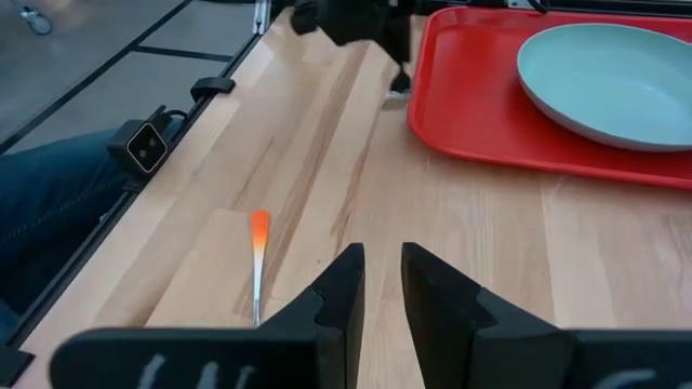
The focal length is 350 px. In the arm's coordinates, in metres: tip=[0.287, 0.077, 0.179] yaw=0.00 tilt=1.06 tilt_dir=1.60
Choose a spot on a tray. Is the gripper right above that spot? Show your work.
Tray: at (477, 119)
Spot straight below the gripper: below the picture
Offset right in the picture ≈ 0.138 m
Offset up in the picture ≈ 0.289 m
Picture right, in the arm's axes = (cos(yaw), sin(yaw)) = (cos(0.00), sin(0.00)) = (1.000, 0.000)
Picture up, in the arm's axes = (-sin(yaw), cos(yaw)) = (0.000, 1.000)
Move = offset right * picture right + offset up * picture up = 0.138 * (1.000, 0.000) + 0.289 * (0.000, 1.000) = (0.138, 0.289) m
Target = tip + move = (0.287, 0.077) + (0.138, 0.289) = (0.425, 0.366) m
Distance to move = sqrt(0.138^2 + 0.289^2) = 0.320 m
Lined up (within 0.02 m)? 0.320 >= 0.02, so no
